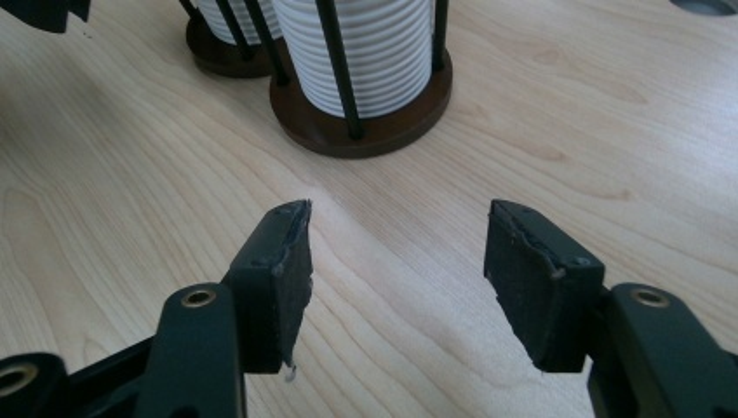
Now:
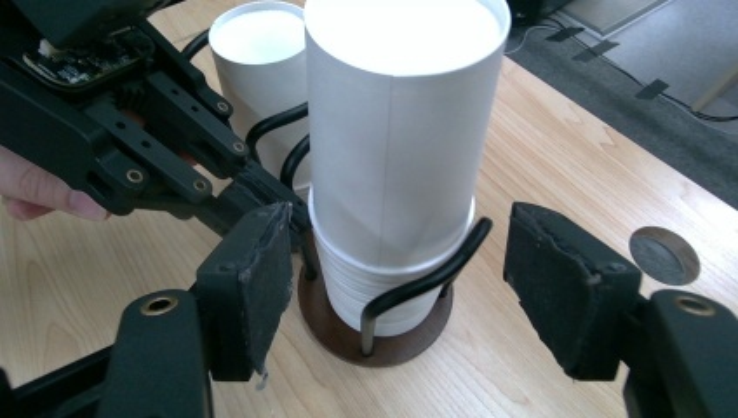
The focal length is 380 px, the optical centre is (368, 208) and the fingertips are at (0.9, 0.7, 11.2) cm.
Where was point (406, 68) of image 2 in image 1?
out of view
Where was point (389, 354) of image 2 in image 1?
[384, 138]
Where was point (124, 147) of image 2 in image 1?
out of view
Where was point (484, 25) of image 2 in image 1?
out of view
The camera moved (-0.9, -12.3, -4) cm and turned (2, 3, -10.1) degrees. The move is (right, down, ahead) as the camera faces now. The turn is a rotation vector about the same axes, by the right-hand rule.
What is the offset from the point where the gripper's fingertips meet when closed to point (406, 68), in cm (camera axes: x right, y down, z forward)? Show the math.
Same point in image 1: out of view, so can't triangulate
Depth: about 9.6 cm
Right of the camera = (x - centre x) * depth / focal length = (406 - 368) * 9.6 / 380 = 1.0 cm
Down from the camera = (y - centre y) * depth / focal length = (68 - 208) * 9.6 / 380 = -3.5 cm
From the fingertips = (right, down, depth) - fingertips = (1.0, -3.5, 9.6) - (0.9, 0.7, 11.2) = (0.1, -4.2, -1.6) cm
Between the fingers? no
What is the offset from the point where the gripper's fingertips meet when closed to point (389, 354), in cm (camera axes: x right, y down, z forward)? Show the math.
Same point in image 1: (384, 138)
Lens distortion: small
Without the rotation = (384, 138) rotated by (-2, -3, 10.1) degrees = (375, 154)
Parallax in y = 154 - 354 = -200 px
Pixels from centre = 154 - 208 = -54 px
Depth = (focal length * move down - pixels from centre * move ahead) / parallax = (380 * (-12.3) - (-54) * (-4)) / (-200) = (-4674 - 216) / (-200) = -4890 / (-200) = 24.4 cm
Right of the camera = (x - centre x) * depth / focal length = (389 - 368) * 24.4 / 380 = 1.3 cm
Down from the camera = (y - centre y) * depth / focal length = (354 - 208) * 24.4 / 380 = 9.4 cm
From the fingertips = (right, down, depth) - fingertips = (1.3, 9.4, 24.4) - (0.9, 0.7, 11.2) = (0.4, 8.7, 13.2) cm
Between the fingers? no
